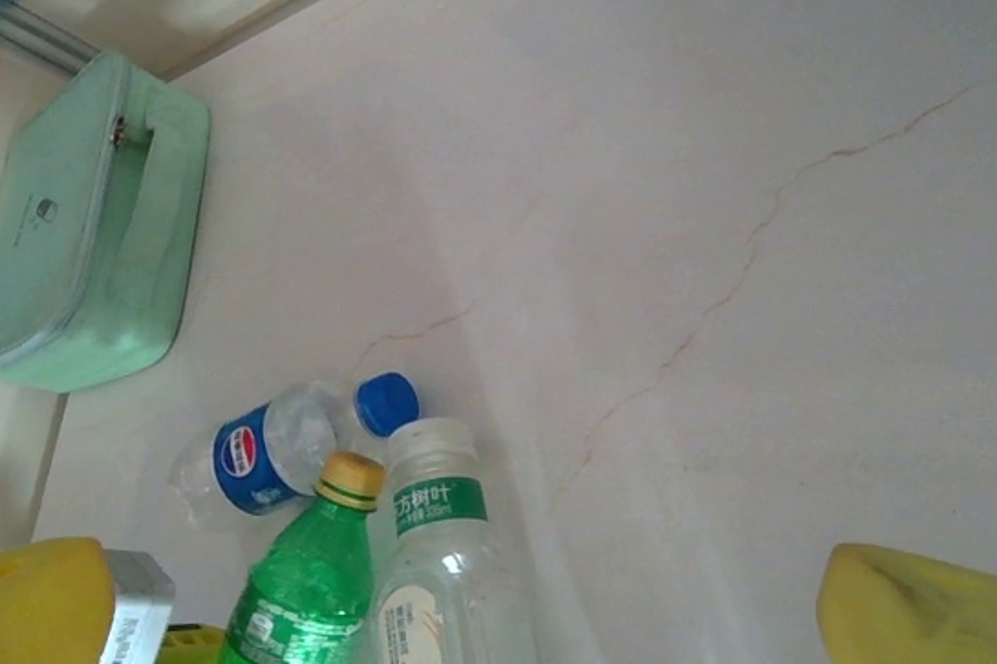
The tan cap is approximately 3 centimetres in width.
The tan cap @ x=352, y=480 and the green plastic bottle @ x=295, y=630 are 7 centimetres apart.
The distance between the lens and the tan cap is 33 centimetres.
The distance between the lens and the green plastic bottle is 31 centimetres.
